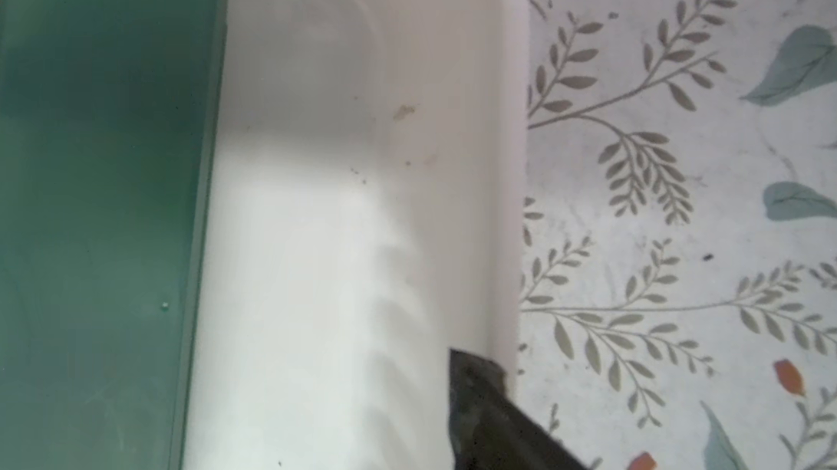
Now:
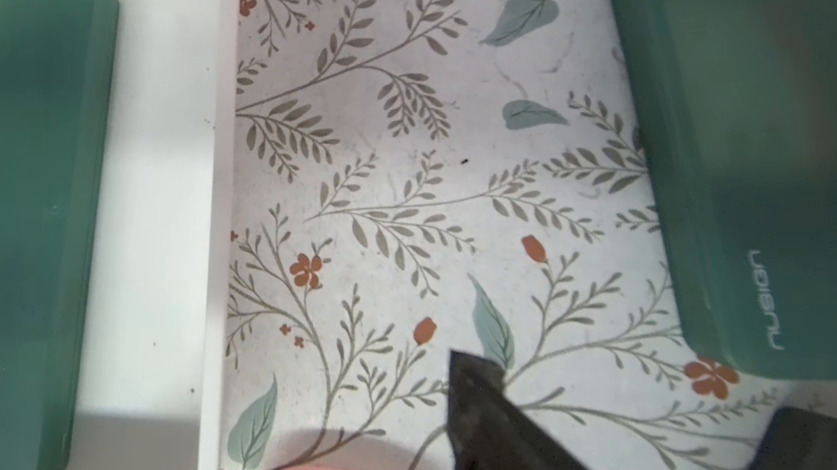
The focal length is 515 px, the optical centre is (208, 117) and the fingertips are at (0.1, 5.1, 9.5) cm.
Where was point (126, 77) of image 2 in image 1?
[239, 99]
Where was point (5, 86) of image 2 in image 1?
[73, 108]
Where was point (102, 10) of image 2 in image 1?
[220, 10]
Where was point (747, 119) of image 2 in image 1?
out of view
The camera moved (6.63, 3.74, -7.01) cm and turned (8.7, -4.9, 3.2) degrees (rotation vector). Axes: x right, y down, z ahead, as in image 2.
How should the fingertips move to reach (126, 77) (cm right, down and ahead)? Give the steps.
Match in image 1: (239, 99)
Lens distortion: small
Corrected for the turn = (239, 99) rotated by (-8.7, 4.9, -3.2) degrees = (285, 175)
Shift in x = 285 - 126 = 159 px
Pixels from centre = 285 - 208 = 77 px
Depth = (focal length * move right - pixels from centre * move ahead) / shift = (515 * 6.63 - 77 * (-7.01)) / 159 = (3414.45 - (-539.77)) / 159 = 3954.22 / 159 = 24.9 cm
Right of the camera = (x - centre x) * depth / focal length = (126 - 208) * 24.9 / 515 = -4.0 cm
Down from the camera = (y - centre y) * depth / focal length = (77 - 117) * 24.9 / 515 = -1.9 cm
From the fingertips = (right, down, depth) - fingertips = (-4.0, -1.9, 24.9) - (0.1, 5.1, 9.5) = (-4.1, -7.0, 15.4) cm
Would the fingertips close on that exact spot? no
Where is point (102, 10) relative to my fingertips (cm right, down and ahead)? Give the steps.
Match in image 1: (220, 10)
Lens distortion: small
Corrected for the turn = (220, 10) rotated by (-8.7, 4.9, -3.2) degrees = (260, 88)
Shift in x = 260 - 102 = 158 px
Pixels from centre = 260 - 208 = 52 px
Depth = (focal length * move right - pixels from centre * move ahead) / shift = (515 * 6.63 - 52 * (-7.01)) / 158 = (3414.45 - (-364.52)) / 158 = 3778.97 / 158 = 23.9 cm
Right of the camera ≈ -4.9 cm
Down from the camera ≈ -4.6 cm
From the fingertips = (right, down, depth) - fingertips = (-4.9, -4.6, 23.9) - (0.1, 5.1, 9.5) = (-5.0, -9.7, 14.4) cm
Would the fingertips close on that exact spot? no
